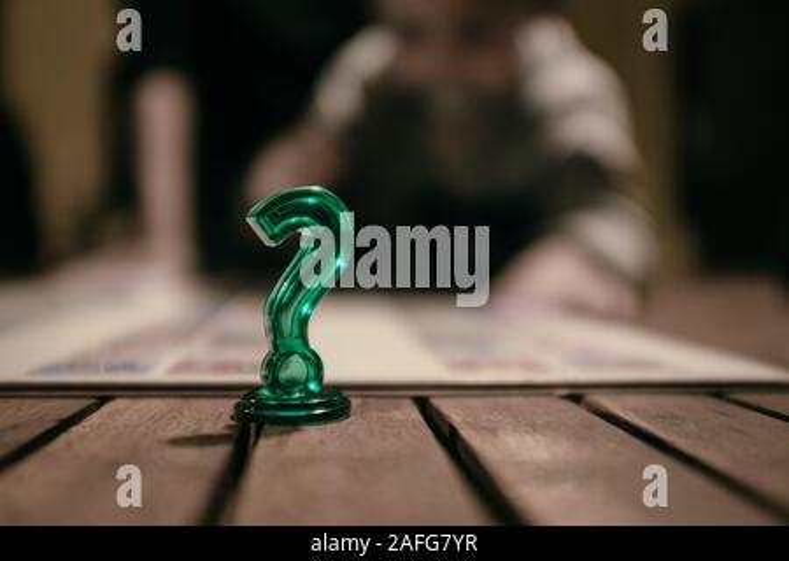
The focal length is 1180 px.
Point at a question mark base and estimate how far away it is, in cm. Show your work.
Position in the image: (291, 407)
Edge pixels: (234, 411), (349, 407)
Apparent size = sqrt((349 - 234)^2 + (411 - 407)^2) = 115 px
Real size: about 2.2 cm
Distance from the camera = focal length * real size / apparent size = 1180 * 2.2 / 115 = 22.6 cm
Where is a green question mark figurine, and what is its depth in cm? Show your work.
Position in the image: (295, 312)
Edge pixels: (288, 423), (305, 188)
Apparent size = sqrt((305 - 288)^2 + (423 - 188)^2) = 236 px
Real size: about 4.5 cm
Distance from the camera = focal length * real size / apparent size = 1180 * 4.5 / 236 = 22.5 cm
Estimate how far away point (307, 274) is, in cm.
22.2
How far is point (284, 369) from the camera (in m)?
0.224
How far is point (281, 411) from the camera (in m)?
0.219
